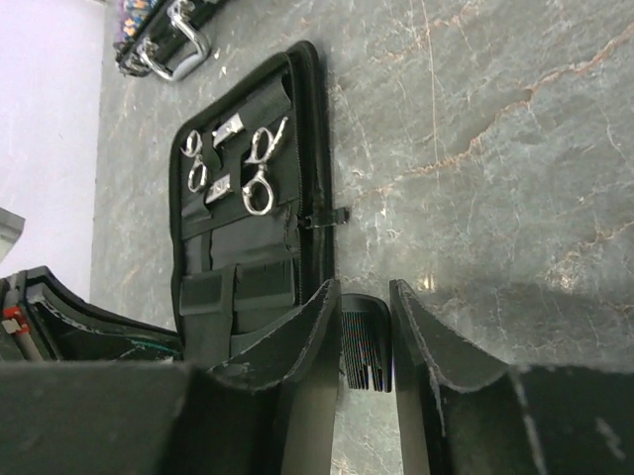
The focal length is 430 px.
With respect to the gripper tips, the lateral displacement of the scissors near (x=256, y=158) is 71 mm to the left.
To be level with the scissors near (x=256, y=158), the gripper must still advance 131 mm.
